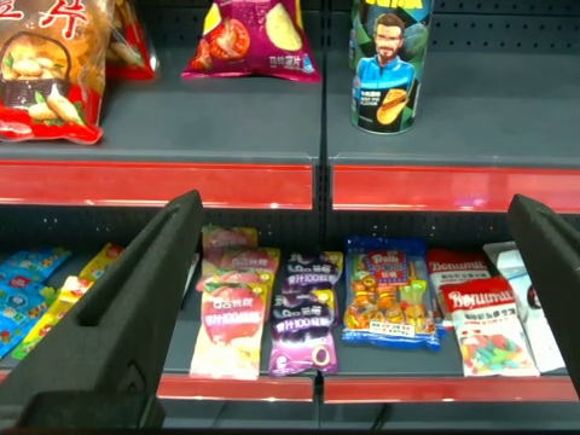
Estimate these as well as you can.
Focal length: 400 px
Between point [231, 151] and point [394, 219], the lens is nearest to point [231, 151].
Between point [83, 21] and point [341, 163], the one lying at greater depth is point [83, 21].
In camera coordinates, point [198, 62] has a depth of 48.9cm.
Relative to the camera, point [184, 168] sits at a depth of 35.7cm.
The estimated depth of point [311, 25] from the camera is 55.1cm.
